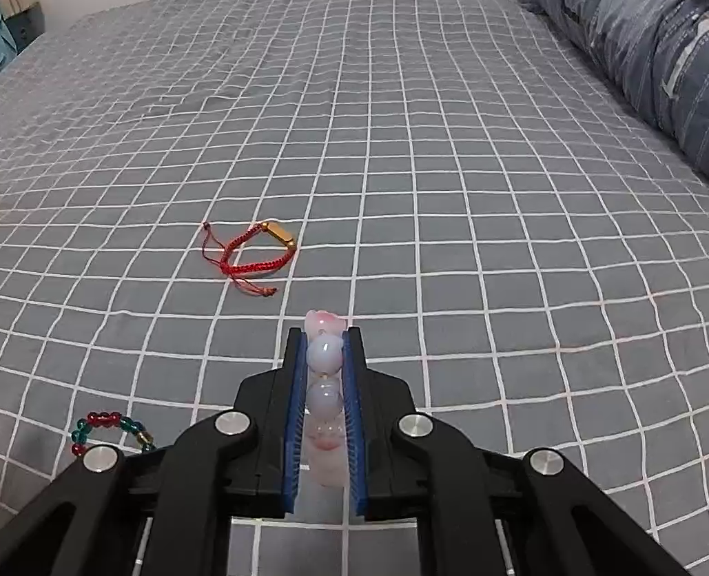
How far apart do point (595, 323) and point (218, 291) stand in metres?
0.295

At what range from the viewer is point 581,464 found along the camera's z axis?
225 mm

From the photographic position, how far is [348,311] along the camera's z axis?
30.9 cm

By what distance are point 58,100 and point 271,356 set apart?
770mm

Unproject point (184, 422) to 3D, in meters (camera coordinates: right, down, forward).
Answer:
(-0.109, 0.090, 0.252)

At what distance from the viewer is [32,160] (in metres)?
0.499

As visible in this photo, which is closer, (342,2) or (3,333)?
(3,333)

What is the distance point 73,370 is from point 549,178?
0.487 metres

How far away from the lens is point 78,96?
0.648m

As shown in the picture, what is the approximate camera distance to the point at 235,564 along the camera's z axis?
7.69 inches

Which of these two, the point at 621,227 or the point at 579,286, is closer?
the point at 579,286

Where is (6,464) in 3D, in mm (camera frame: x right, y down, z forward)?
(-251, 142, 215)

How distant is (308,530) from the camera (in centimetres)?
21.1

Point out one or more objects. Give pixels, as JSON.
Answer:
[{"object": "pink bead bracelet", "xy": [324, 395]}]

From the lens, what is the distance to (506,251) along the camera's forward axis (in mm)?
344

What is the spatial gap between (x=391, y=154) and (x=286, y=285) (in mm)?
218

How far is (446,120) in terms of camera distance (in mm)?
511

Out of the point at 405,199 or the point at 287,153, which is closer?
the point at 405,199
